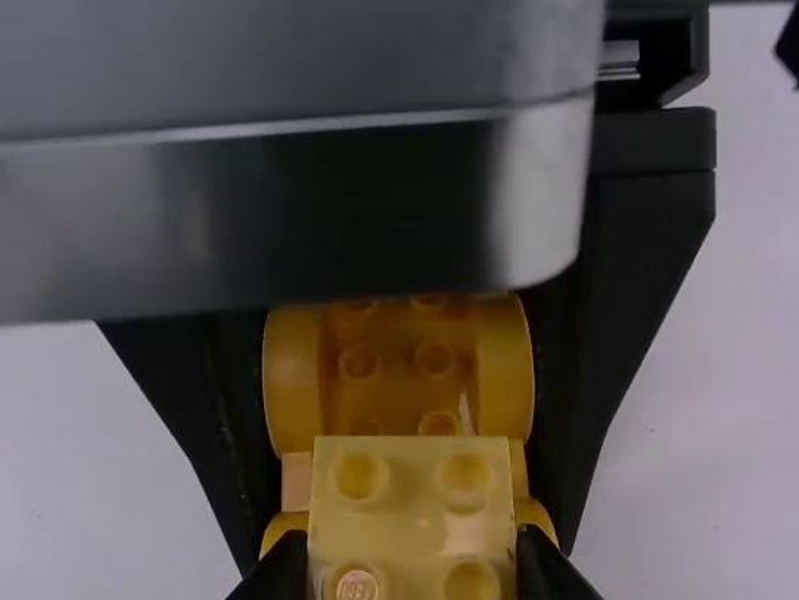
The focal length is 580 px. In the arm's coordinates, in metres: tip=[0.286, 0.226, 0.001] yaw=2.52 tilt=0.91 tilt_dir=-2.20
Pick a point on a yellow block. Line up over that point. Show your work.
Yellow block: at (413, 549)
Where the gripper would land: (411, 560)
Offset right in the image ≈ 0.001 m
Offset up in the image ≈ 0.001 m
Image right, in the arm's axes = (cos(yaw), sin(yaw)) = (cos(2.52), sin(2.52)) = (-0.813, 0.582)
Image up, in the arm's axes = (-sin(yaw), cos(yaw)) = (-0.582, -0.813)
Move = offset right · image right + offset up · image up = 0.001 · (-0.813, 0.582) + 0.001 · (-0.582, -0.813) = (-0.001, 0.000) m
Target = tip + move = (0.286, 0.226) + (-0.001, 0.000) = (0.285, 0.226) m
Distance to move = √((-0.001)² + 0.000²) = 0.001 m
Lined up before the move (within 0.02 m)? 0.001 < 0.02, so yes
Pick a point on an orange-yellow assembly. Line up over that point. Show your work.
Orange-yellow assembly: at (392, 361)
Where the gripper would land: (411, 560)
Offset right in the image ≈ -0.003 m
Offset up in the image ≈ 0.035 m
Image right, in the arm's axes = (cos(yaw), sin(yaw)) = (cos(2.52), sin(2.52)) = (-0.813, 0.582)
Image up, in the arm's axes = (-sin(yaw), cos(yaw)) = (-0.582, -0.813)
Move = offset right · image right + offset up · image up = -0.003 · (-0.813, 0.582) + 0.035 · (-0.582, -0.813) = (-0.018, -0.030) m
Target = tip + move = (0.286, 0.226) + (-0.018, -0.030) = (0.268, 0.196) m
Distance to move = √((-0.018)² + (-0.030)²) = 0.035 m
Lined up before the move (within 0.02 m)? 0.035 ≥ 0.02, so no
